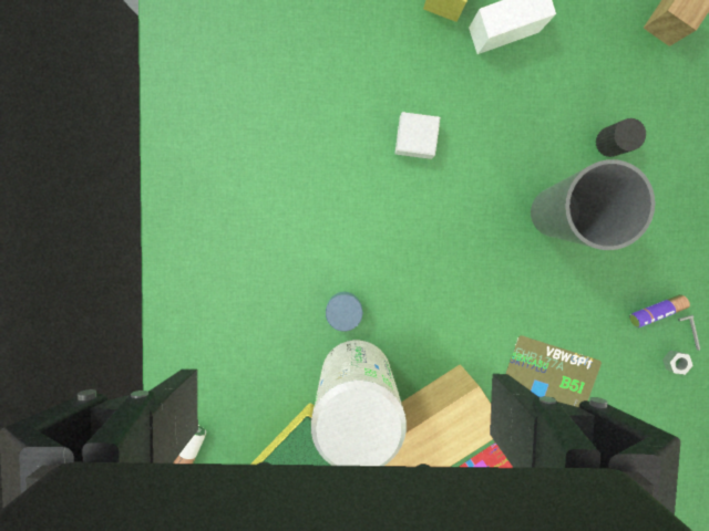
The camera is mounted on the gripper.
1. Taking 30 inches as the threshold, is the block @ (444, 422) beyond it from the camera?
No.
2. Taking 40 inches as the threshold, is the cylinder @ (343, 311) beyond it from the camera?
No.
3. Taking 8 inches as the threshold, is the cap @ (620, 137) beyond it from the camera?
Yes.
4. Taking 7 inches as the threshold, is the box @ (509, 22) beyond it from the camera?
Yes.
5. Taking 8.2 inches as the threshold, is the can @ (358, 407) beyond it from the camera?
Yes.
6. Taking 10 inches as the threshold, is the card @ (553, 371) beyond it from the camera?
Yes.
